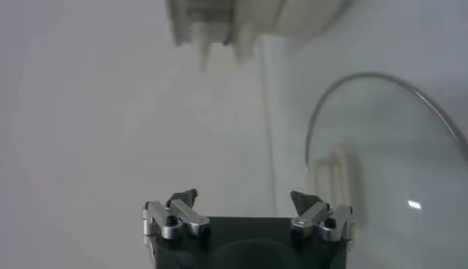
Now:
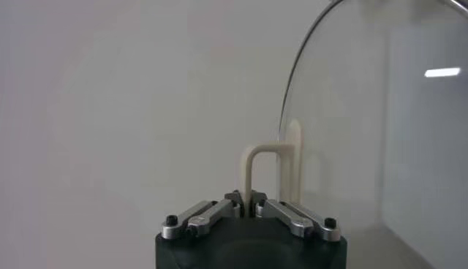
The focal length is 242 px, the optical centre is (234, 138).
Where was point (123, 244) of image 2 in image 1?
out of view
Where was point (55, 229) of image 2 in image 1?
out of view
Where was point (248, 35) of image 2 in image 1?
[130, 60]
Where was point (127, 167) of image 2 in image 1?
[13, 198]
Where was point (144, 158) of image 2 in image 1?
[33, 187]
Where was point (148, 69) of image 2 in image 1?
[30, 97]
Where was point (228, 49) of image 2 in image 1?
[112, 73]
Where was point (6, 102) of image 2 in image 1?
out of view
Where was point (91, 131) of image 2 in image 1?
out of view
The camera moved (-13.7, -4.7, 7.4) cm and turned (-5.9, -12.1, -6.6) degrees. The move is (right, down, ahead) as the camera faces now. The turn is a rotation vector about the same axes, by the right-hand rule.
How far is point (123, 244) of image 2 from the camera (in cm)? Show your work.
Same point in image 1: out of view, so can't triangulate
Estimated depth ≈ 64.8 cm
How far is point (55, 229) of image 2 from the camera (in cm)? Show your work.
Same point in image 1: out of view, so can't triangulate
Estimated depth ≈ 64.2 cm
